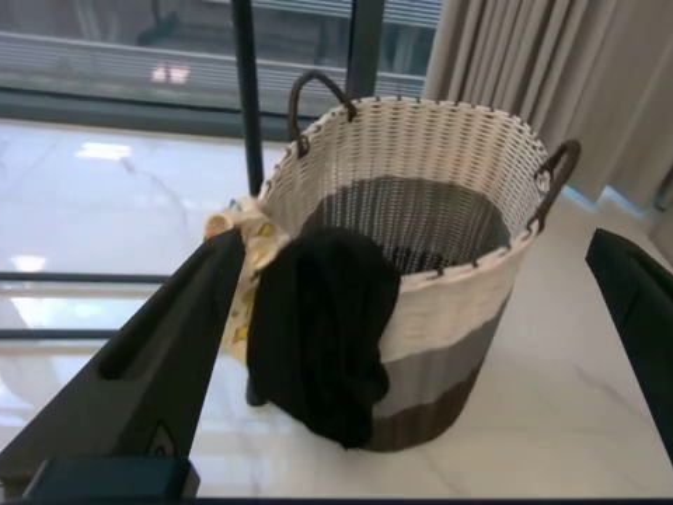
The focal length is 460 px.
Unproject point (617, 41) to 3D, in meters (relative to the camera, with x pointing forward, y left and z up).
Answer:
(1.031, -0.683, 0.515)

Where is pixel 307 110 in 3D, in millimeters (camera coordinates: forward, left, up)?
(1460, 87, 454)

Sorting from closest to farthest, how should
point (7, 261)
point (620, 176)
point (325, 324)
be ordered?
1. point (325, 324)
2. point (7, 261)
3. point (620, 176)

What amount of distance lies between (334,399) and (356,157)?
0.450 m

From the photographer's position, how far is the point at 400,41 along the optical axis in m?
1.276

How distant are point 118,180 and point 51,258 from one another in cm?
30.2

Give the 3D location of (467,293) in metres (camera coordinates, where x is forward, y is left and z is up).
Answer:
(0.457, -0.136, -0.043)

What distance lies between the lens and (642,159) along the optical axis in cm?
124.8

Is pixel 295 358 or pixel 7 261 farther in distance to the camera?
pixel 7 261

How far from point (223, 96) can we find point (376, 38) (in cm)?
53.4

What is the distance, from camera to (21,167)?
4.080ft

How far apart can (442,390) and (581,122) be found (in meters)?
0.913

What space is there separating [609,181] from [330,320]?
4.174 feet

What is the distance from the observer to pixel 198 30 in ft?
4.325

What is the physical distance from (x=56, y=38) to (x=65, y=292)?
0.831 m

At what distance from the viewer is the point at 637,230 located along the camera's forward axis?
4.164 ft

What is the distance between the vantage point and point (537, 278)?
1.091 m

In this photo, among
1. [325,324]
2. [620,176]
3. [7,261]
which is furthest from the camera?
[620,176]

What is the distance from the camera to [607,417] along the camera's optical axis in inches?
32.34

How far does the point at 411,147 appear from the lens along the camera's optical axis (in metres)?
0.781

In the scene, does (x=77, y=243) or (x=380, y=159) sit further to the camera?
(x=77, y=243)

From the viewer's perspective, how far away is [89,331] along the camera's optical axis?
0.875 meters
